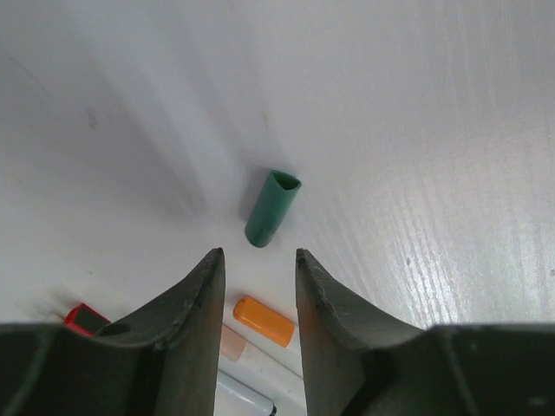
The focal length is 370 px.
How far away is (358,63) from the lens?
0.382ft

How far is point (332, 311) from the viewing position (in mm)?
84

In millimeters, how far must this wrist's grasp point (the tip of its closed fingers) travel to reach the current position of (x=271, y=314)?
49

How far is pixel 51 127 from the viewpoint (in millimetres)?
134

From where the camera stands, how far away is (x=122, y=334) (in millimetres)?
68

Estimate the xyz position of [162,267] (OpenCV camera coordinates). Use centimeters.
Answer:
(-5.4, 2.8, 17.2)

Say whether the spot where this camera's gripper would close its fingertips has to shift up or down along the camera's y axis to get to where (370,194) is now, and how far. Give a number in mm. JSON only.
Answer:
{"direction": "up", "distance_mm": 23}

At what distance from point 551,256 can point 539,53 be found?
0.087 metres

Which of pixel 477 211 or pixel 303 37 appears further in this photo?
pixel 477 211

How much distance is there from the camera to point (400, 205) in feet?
0.480

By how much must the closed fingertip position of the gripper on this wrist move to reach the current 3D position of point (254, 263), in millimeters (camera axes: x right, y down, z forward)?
(-3, 6, 19)

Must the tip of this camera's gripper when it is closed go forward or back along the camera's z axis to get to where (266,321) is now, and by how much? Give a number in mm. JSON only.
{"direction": "forward", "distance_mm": 33}

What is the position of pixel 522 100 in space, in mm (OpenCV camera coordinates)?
(78, -34, 121)

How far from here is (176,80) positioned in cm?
12.2

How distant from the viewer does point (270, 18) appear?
0.361 feet

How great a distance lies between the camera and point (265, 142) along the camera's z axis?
0.437 ft

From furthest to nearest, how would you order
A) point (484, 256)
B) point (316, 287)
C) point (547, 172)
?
point (484, 256)
point (547, 172)
point (316, 287)

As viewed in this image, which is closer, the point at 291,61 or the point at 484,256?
the point at 291,61

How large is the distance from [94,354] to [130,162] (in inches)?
4.43

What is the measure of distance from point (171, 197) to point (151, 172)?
0.043ft

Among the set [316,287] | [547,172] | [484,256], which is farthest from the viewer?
[484,256]

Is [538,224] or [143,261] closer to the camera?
[538,224]

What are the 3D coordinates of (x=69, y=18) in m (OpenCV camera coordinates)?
(-0.064, -0.058, 0.112)

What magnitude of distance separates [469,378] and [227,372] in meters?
0.212

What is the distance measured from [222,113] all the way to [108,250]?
0.290ft

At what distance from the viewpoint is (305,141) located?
0.132 m

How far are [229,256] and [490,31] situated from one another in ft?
0.408
